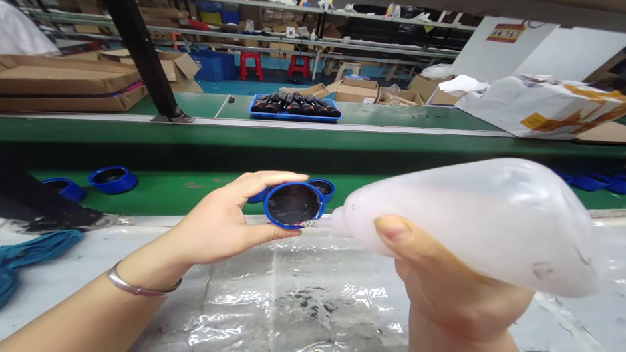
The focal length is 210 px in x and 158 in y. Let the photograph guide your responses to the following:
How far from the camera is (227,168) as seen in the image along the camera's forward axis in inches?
31.43

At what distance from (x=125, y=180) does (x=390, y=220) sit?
47.1cm

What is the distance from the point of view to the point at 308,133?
65.3cm

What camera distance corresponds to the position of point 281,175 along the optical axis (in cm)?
20.0

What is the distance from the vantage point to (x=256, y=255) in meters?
0.322

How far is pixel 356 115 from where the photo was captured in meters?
0.812

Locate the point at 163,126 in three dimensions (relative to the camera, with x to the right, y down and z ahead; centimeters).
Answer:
(-45.6, -20.0, 60.3)

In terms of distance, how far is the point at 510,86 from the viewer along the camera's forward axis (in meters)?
0.819

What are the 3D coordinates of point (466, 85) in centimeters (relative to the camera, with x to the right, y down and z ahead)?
(74.5, -59.0, 102.4)

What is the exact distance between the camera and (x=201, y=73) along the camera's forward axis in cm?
284.4

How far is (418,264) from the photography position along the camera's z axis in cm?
10.6

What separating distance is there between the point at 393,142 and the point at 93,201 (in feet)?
2.710

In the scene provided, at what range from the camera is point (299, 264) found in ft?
1.053

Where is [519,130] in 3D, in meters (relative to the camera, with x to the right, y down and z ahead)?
(0.791, -0.237, 0.833)
